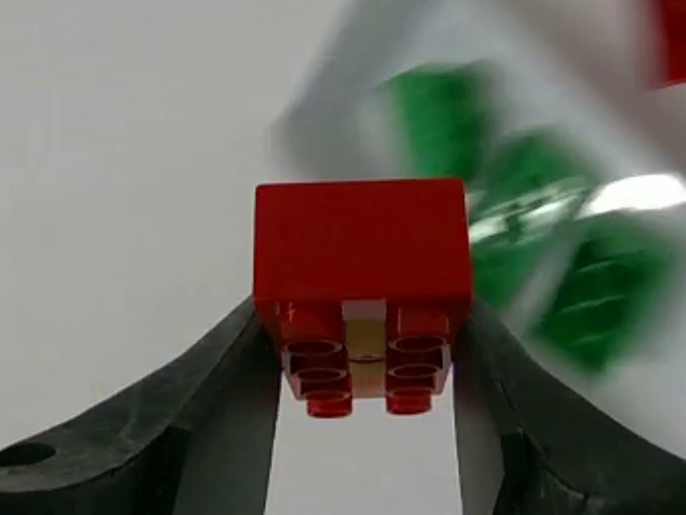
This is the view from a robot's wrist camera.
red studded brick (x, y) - (363,248)
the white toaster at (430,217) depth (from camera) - White toaster not visible.
